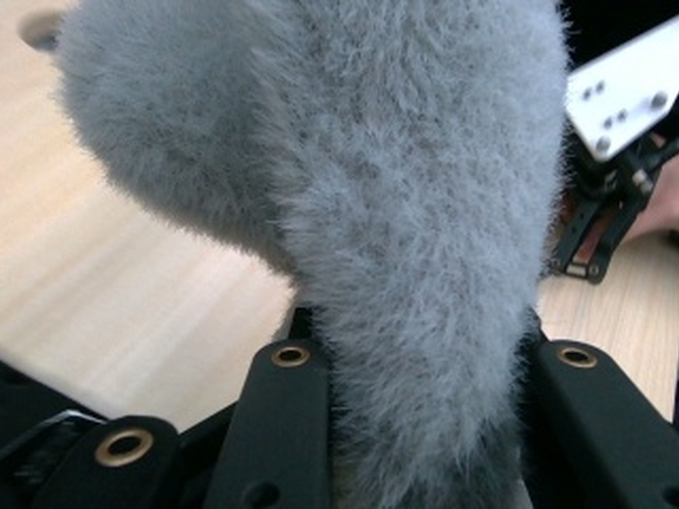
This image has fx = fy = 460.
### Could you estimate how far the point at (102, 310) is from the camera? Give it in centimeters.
About 25.9 cm.

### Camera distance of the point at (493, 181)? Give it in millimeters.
About 69 mm.

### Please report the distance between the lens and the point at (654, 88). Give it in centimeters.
About 22.5 cm.

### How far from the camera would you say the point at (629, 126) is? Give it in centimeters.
About 23.1 cm.

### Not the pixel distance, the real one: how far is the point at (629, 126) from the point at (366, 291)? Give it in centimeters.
About 23.0 cm.

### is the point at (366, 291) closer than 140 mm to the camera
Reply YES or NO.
YES.

